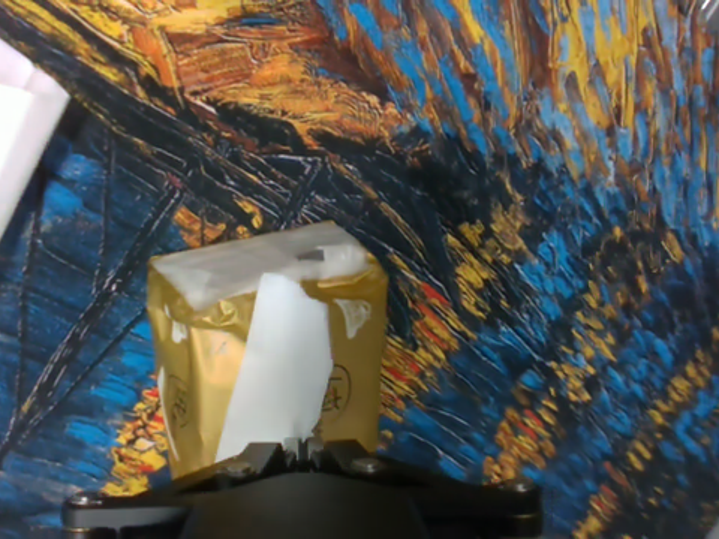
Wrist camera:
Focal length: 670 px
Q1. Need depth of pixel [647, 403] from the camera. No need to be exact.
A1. 53 centimeters

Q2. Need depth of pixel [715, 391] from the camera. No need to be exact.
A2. 58 centimeters

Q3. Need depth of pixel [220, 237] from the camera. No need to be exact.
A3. 29 centimeters

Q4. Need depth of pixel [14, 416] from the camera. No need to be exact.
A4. 27 centimeters

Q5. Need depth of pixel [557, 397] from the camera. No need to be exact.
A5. 47 centimeters

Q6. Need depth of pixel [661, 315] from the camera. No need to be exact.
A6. 50 centimeters

